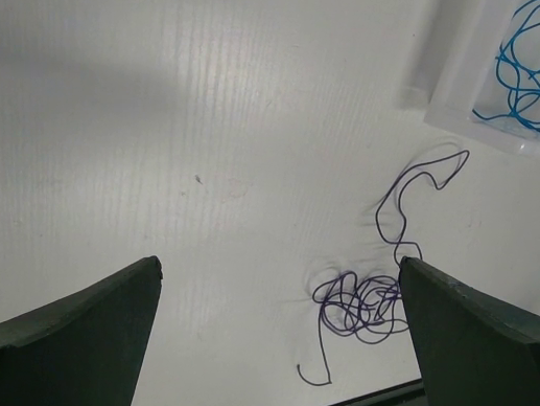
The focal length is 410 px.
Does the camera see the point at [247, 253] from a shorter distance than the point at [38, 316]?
no
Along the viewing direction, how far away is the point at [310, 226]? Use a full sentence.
The distance from the camera to the point at [310, 226] is 32.5 cm.
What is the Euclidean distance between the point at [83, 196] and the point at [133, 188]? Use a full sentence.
The actual distance between the point at [83, 196] and the point at [133, 188] is close to 2.8 cm.
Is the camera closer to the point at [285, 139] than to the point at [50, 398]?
no
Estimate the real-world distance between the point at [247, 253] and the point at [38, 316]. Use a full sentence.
Measured point to point, the point at [247, 253] and the point at [38, 316] are 22.0 cm apart.
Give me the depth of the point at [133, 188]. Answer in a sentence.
The camera's distance to the point at [133, 188] comes out to 24.9 cm.
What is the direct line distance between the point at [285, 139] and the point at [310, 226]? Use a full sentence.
The point at [310, 226] lies at a distance from the point at [285, 139] of about 7.9 cm.
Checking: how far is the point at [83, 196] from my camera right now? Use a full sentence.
Relative to the camera, the point at [83, 196] sits at a depth of 23.9 cm.
